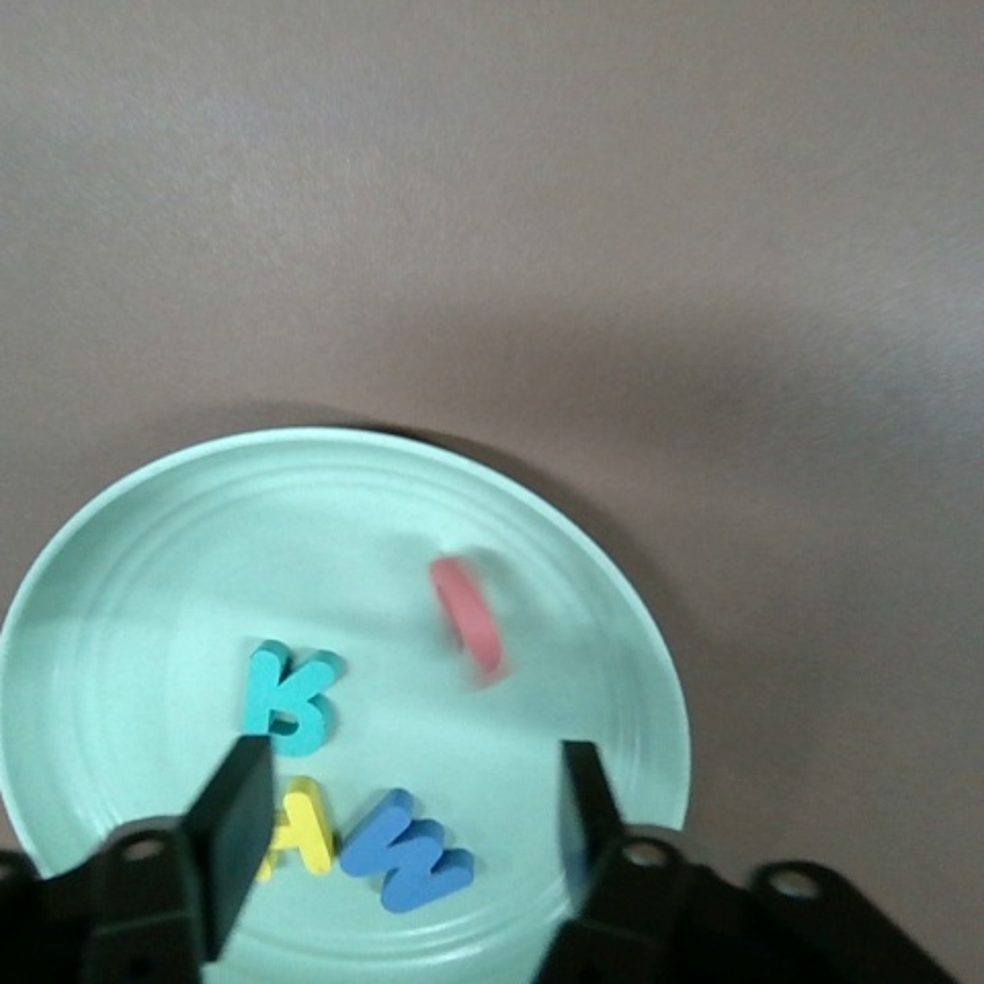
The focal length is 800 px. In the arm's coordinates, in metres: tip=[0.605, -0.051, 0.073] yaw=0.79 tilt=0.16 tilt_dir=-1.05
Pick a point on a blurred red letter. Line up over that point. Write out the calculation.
Blurred red letter: pixel (468, 616)
Spot straight below the gripper: (441, 649)
Error right in the image ≈ 0.009 m
Error up in the image ≈ 0.011 m
Image right, in the arm's axes = (cos(yaw), sin(yaw)) = (cos(0.79), sin(0.79)) = (0.704, 0.710)
Image up, in the arm's axes = (-sin(yaw), cos(yaw)) = (-0.710, 0.704)
Move = error right · image right + error up · image up = 0.009 · (0.704, 0.710) + 0.011 · (-0.710, 0.704) = (-0.001, 0.014) m
Target = tip + move = (0.605, -0.051) + (-0.001, 0.014) = (0.604, -0.037) m
Length of the move = √((-0.001)² + 0.014²) = 0.014 m
Already lined up (within 0.02 m)? 0.014 < 0.02, so yes
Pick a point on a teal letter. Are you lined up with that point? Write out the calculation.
Teal letter: pixel (292, 695)
Spot straight below the gripper: (441, 649)
Error right in the image ≈ -0.045 m
Error up in the image ≈ -0.013 m
Image right, in the arm's axes = (cos(yaw), sin(yaw)) = (cos(0.79), sin(0.79)) = (0.704, 0.710)
Image up, in the arm's axes = (-sin(yaw), cos(yaw)) = (-0.710, 0.704)
Move = error right · image right + error up · image up = -0.045 · (0.704, 0.710) + (-0.013) · (-0.710, 0.704) = (-0.022, -0.041) m
Target = tip + move = (0.605, -0.051) + (-0.022, -0.041) = (0.583, -0.092) m
Length of the move = √((-0.022)² + (-0.041)²) = 0.047 m
Lined up (within 0.02 m)? 0.047 ≥ 0.02, so no
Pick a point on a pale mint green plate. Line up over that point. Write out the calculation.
Pale mint green plate: pixel (132, 616)
Spot straight below the gripper: (441, 649)
Error right in the image ≈ -0.091 m
Error up in the image ≈ 0.012 m
Image right, in the arm's axes = (cos(yaw), sin(yaw)) = (cos(0.79), sin(0.79)) = (0.704, 0.710)
Image up, in the arm's axes = (-sin(yaw), cos(yaw)) = (-0.710, 0.704)
Move = error right · image right + error up · image up = -0.091 · (0.704, 0.710) + 0.012 · (-0.710, 0.704) = (-0.073, -0.056) m
Target = tip + move = (0.605, -0.051) + (-0.073, -0.056) = (0.532, -0.107) m
Length of the move = √((-0.073)² + (-0.056)²) = 0.092 m
Already lined up (within 0.02 m)? 0.092 ≥ 0.02, so no
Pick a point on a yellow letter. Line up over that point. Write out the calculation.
Yellow letter: pixel (300, 827)
Spot straight below the gripper: (441, 649)
Error right in the image ≈ -0.046 m
Error up in the image ≈ -0.059 m
Image right, in the arm's axes = (cos(yaw), sin(yaw)) = (cos(0.79), sin(0.79)) = (0.704, 0.710)
Image up, in the arm's axes = (-sin(yaw), cos(yaw)) = (-0.710, 0.704)
Move = error right · image right + error up · image up = -0.046 · (0.704, 0.710) + (-0.059) · (-0.710, 0.704) = (0.010, -0.074) m
Target = tip + move = (0.605, -0.051) + (0.010, -0.074) = (0.615, -0.125) m
Length of the move = √(0.010² + (-0.074)²) = 0.075 m
Already lined up (within 0.02 m)? 0.075 ≥ 0.02, so no
